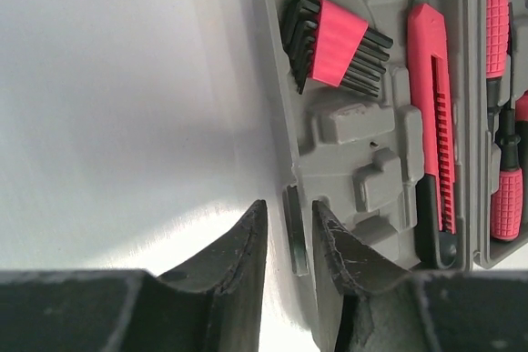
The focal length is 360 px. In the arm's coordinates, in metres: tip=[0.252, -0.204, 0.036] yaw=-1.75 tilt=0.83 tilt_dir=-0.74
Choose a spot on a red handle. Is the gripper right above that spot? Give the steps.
Red handle: at (504, 220)
Spot straight below the gripper: (261, 196)
Gap right in the image ≈ 0.180 m
Gap up in the image ≈ -0.041 m
Image right, in the arm's axes = (cos(yaw), sin(yaw)) = (cos(-1.75), sin(-1.75)) = (-0.178, -0.984)
Image up, in the arm's axes = (-sin(yaw), cos(yaw)) = (0.984, -0.178)
Move = gap right × image right + gap up × image up = 0.180 × (-0.178, -0.984) + (-0.041) × (0.984, -0.178) = (-0.072, -0.170) m
Goal = tip + move = (0.252, -0.204) + (-0.072, -0.170) = (0.180, -0.374) m
Length of the move = √((-0.072)² + (-0.170)²) = 0.185 m
Lined up (within 0.02 m)? 0.185 ≥ 0.02, so no
